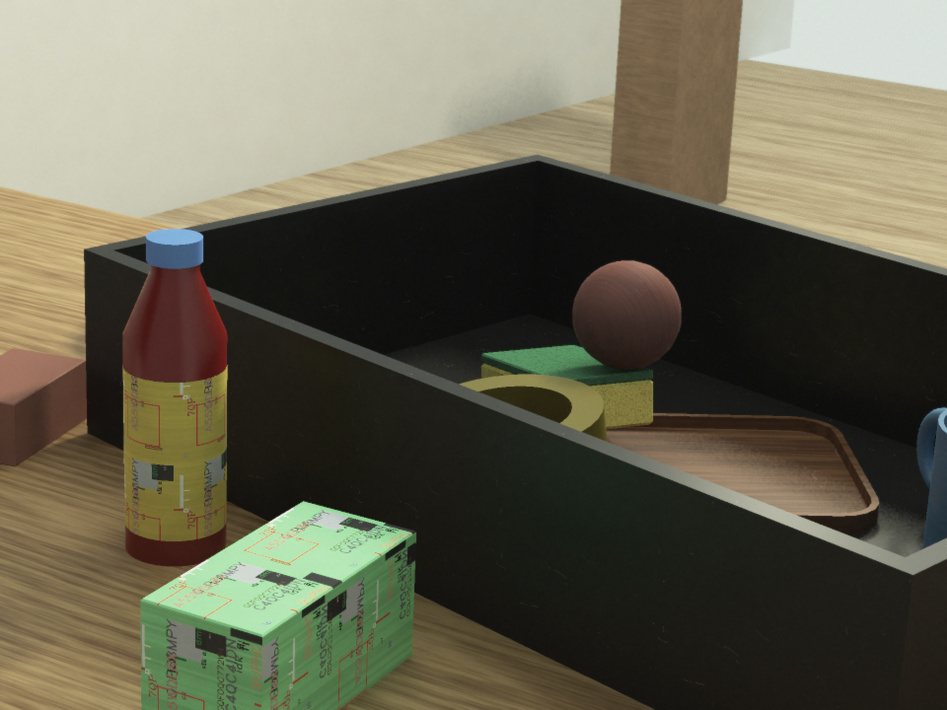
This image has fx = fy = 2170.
Question: Give me the depth of the block near <37, 401>.
1) 2.46 m
2) 1.31 m
Answer: 2)

Question: Distance from the bottle near <175, 409> to the box near <283, 617>?
1) 0.21 m
2) 0.12 m
3) 0.67 m
4) 0.38 m
Answer: 1)

Question: Which of the two, the point at <159, 634> or the bottle near <175, 409>, is further from the camera?
1) the point at <159, 634>
2) the bottle near <175, 409>
Answer: 2)

Question: How far is the box near <283, 617> from where the picture was taken?
1) 0.97 m
2) 1.68 m
Answer: 1)

Question: For the log: distance between the block near <37, 401> and the ball near <626, 315>?
1) 0.36 m
2) 0.14 m
3) 0.22 m
Answer: 1)

Question: Work out how far the ball near <626, 315> is from the camera's viewpoint.
1) 1.30 m
2) 1.88 m
Answer: 1)

